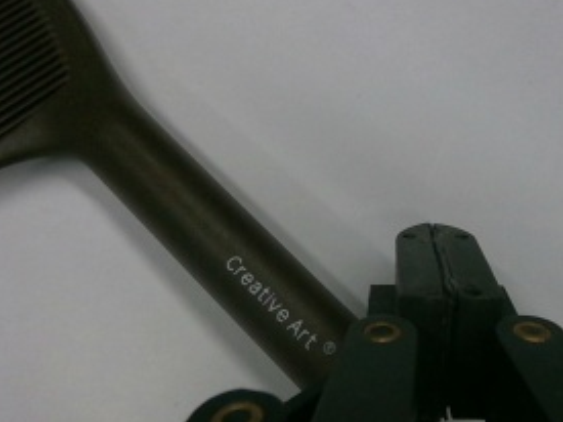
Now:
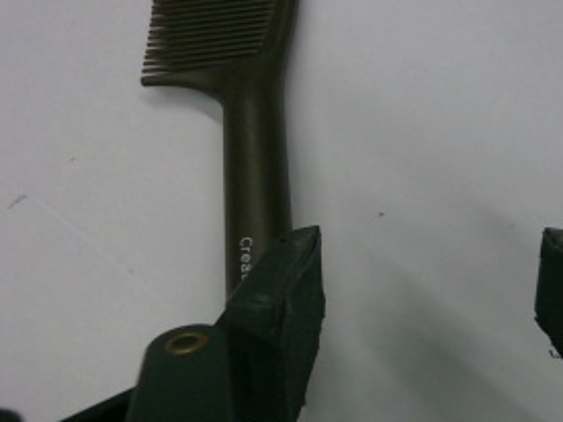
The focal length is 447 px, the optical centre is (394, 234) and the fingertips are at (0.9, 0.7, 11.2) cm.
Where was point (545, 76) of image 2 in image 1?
[498, 111]
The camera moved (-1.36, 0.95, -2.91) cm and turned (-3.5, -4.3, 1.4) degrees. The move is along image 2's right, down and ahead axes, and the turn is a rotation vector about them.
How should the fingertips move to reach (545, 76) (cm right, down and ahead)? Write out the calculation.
In image 1: (498, 111)
Lens distortion: small
With the camera's turn undone = (498, 111) rotated by (3.5, 4.3, -1.4) degrees = (533, 75)
Disparity in x = 533 - 545 = -12 px
Pixels from centre = 533 - 394 = 139 px
Depth = (focal length * move right - pixels from centre * move ahead) / disparity = (447 * (-1.36) - 139 * (-2.91)) / (-12) = (-607.92 - (-404.49)) / (-12) = -203.43 / (-12) = 17.0 cm
Right of the camera = (x - centre x) * depth / focal length = (545 - 394) * 17.0 / 447 = 5.7 cm
Down from the camera = (y - centre y) * depth / focal length = (76 - 234) * 17.0 / 447 = -6.0 cm
Offset = (right, down, depth) - fingertips = (5.7, -6.0, 17.0) - (0.9, 0.7, 11.2) = (4.8, -6.7, 5.8) cm
Is that point where the fingertips would close? no
